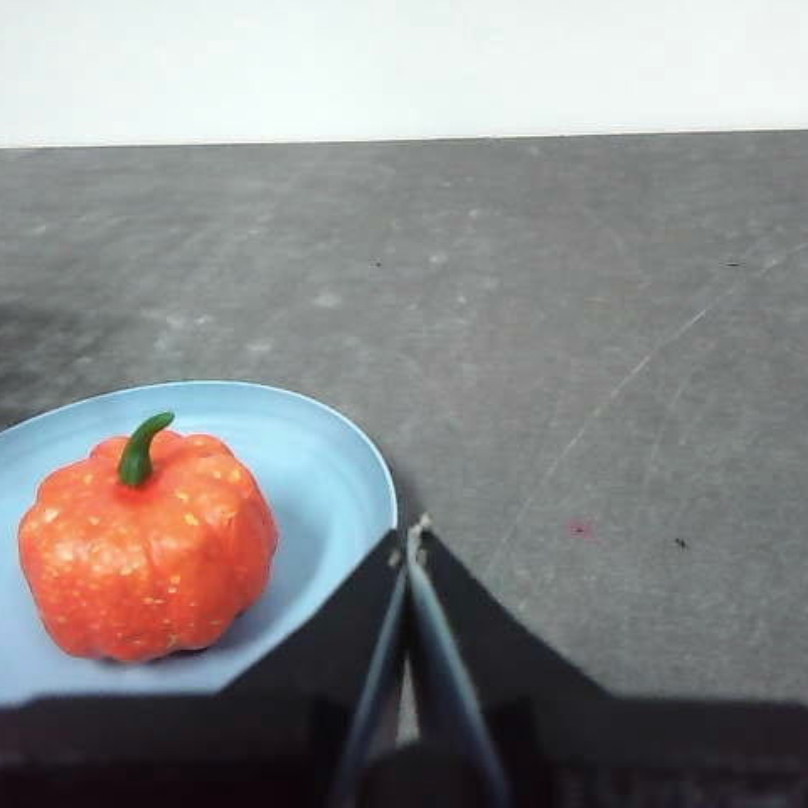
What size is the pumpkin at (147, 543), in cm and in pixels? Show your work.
True size ≈ 7.8 cm
Edge pixels: (105, 442), (191, 649)
Size in pixels = √((191 − 105)² + (649 − 442)²) = 224 px
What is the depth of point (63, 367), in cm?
42.0
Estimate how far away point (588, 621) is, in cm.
25.9
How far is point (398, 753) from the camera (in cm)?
7.3
